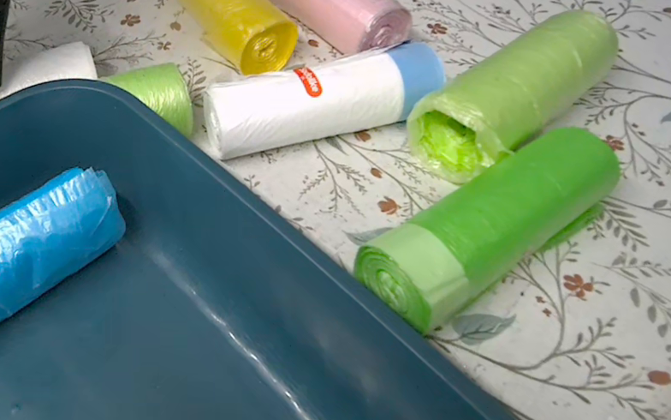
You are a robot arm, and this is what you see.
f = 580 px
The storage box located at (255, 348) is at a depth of 28.5 centimetres.
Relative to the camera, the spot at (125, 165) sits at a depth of 29.9 centimetres.
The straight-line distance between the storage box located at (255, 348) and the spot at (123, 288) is 7.4 centimetres.
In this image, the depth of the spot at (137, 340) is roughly 27.7 centimetres.
